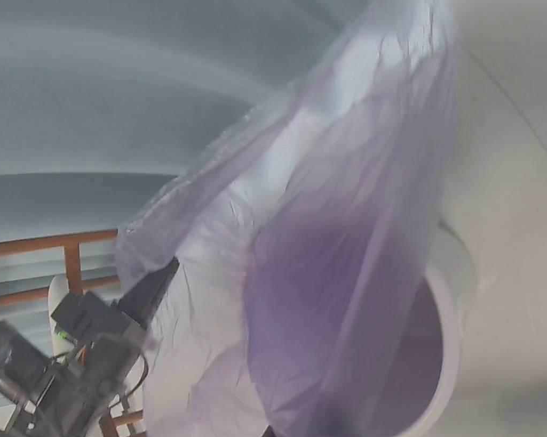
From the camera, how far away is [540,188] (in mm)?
246

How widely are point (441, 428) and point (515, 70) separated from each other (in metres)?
0.537

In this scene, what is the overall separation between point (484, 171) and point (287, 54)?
0.300m

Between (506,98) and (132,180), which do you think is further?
(132,180)

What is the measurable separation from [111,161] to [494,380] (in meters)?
0.619

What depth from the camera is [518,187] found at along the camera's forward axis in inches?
10.53

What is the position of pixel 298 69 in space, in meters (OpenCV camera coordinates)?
(0.029, -0.206, 0.364)

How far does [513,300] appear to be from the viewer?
0.261 metres

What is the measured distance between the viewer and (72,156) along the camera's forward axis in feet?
1.100

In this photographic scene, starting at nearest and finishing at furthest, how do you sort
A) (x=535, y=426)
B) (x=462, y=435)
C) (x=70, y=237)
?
(x=535, y=426) < (x=462, y=435) < (x=70, y=237)

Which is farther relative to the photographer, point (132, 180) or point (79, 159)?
point (132, 180)

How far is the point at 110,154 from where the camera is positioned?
1.214ft

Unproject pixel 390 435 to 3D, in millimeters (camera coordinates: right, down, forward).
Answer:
(86, 164, 157)

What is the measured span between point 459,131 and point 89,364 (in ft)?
1.621

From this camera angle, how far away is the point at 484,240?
0.298 meters

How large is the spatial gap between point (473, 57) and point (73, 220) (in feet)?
2.214

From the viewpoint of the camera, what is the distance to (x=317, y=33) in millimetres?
372

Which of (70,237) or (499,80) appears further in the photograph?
(70,237)

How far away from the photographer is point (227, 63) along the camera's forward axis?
0.293 metres

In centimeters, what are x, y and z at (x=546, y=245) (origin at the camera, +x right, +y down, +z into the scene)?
(32.8, 1.9, 23.7)

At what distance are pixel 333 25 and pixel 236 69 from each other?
0.186 meters

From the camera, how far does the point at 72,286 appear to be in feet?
1.600

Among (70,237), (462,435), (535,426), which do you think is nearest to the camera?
(535,426)
